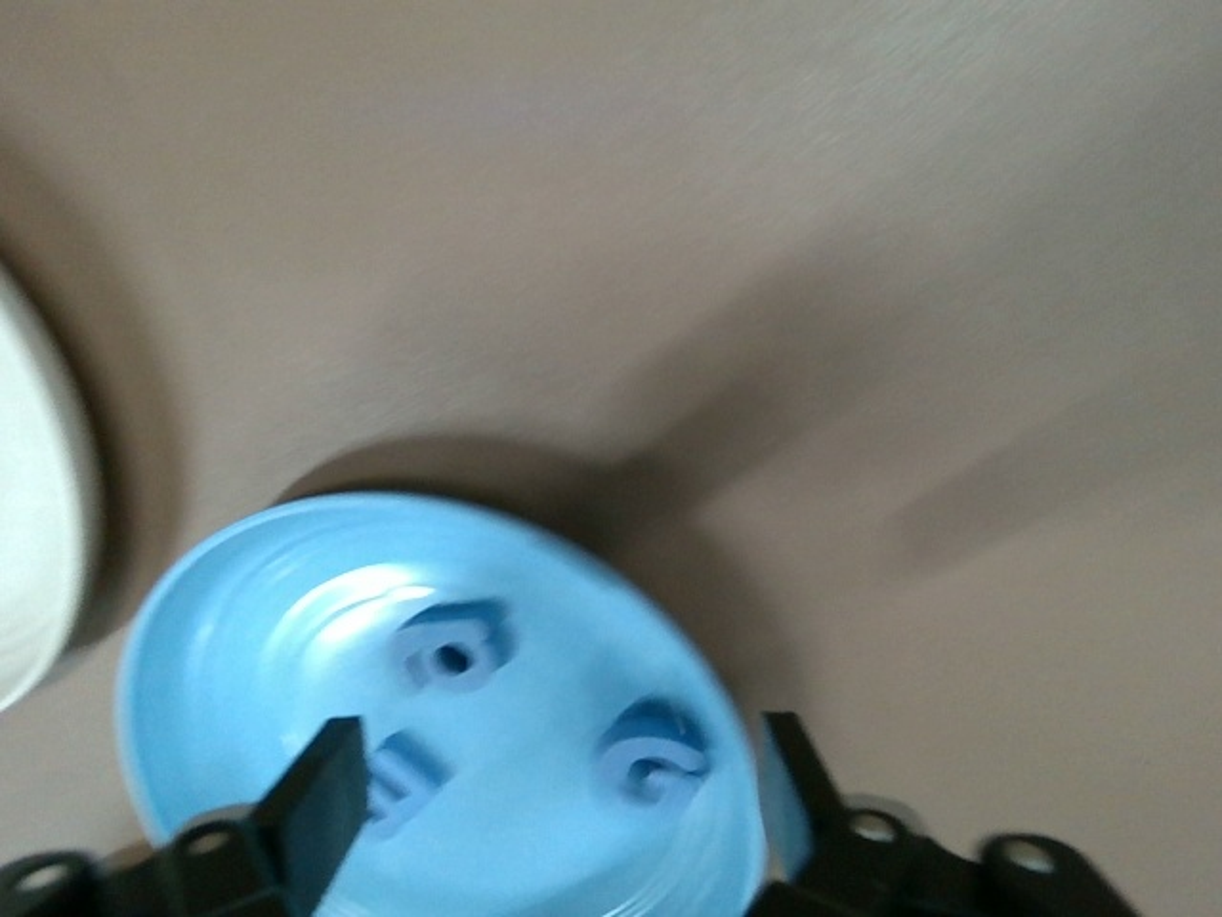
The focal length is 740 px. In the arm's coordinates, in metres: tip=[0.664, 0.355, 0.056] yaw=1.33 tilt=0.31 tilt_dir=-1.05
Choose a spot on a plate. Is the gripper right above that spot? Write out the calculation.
Plate: at (251, 631)
Going straight down, the gripper lands at: (605, 640)
Error right in the image ≈ -0.103 m
Error up in the image ≈ -0.005 m
Image right, in the arm's axes = (cos(yaw), sin(yaw)) = (cos(1.33), sin(1.33)) = (0.238, 0.971)
Image up, in the arm's axes = (-sin(yaw), cos(yaw)) = (-0.971, 0.238)
Move = error right · image right + error up · image up = -0.103 · (0.238, 0.971) + (-0.005) · (-0.971, 0.238) = (-0.020, -0.101) m
Goal = tip + move = (0.664, 0.355) + (-0.020, -0.101) = (0.644, 0.254) m
Length of the move = √((-0.020)² + (-0.101)²) = 0.103 m
Lined up (within 0.02 m)? 0.103 ≥ 0.02, so no
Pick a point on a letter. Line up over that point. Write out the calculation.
Letter: at (650, 747)
Going straight down, the gripper lands at: (605, 640)
Error right in the image ≈ 0.013 m
Error up in the image ≈ -0.026 m
Image right, in the arm's axes = (cos(yaw), sin(yaw)) = (cos(1.33), sin(1.33)) = (0.238, 0.971)
Image up, in the arm's axes = (-sin(yaw), cos(yaw)) = (-0.971, 0.238)
Move = error right · image right + error up · image up = 0.013 · (0.238, 0.971) + (-0.026) · (-0.971, 0.238) = (0.028, 0.006) m
Goal = tip + move = (0.664, 0.355) + (0.028, 0.006) = (0.692, 0.361) m
Length of the move = √(0.028² + 0.006²) = 0.029 m
Lined up to begin with (within 0.02 m)? 0.029 ≥ 0.02, so no
